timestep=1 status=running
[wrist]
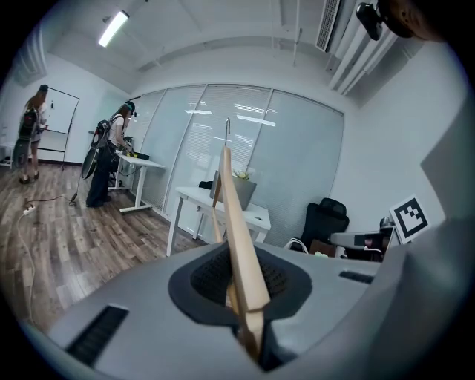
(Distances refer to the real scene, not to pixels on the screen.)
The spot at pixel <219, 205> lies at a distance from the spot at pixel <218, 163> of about 0.77 meters.
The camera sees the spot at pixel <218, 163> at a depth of 1.46 meters.
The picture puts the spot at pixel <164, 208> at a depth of 1.66 meters.
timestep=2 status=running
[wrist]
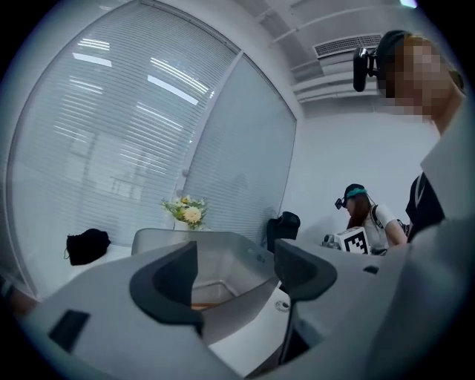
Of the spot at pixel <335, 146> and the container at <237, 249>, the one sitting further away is the spot at pixel <335, 146>.
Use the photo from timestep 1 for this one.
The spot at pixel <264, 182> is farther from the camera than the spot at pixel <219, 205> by 0.48 meters.
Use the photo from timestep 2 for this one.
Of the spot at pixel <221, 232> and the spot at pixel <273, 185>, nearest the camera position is the spot at pixel <221, 232>.
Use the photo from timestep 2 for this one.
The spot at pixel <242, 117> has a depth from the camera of 0.75 meters.
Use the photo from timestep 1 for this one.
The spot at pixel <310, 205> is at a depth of 1.15 meters.
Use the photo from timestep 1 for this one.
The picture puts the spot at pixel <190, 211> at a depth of 1.53 meters.
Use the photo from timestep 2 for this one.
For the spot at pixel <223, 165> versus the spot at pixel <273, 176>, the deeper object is the spot at pixel <273, 176>.
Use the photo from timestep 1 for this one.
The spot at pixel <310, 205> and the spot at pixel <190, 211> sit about 1.58 meters from each other.
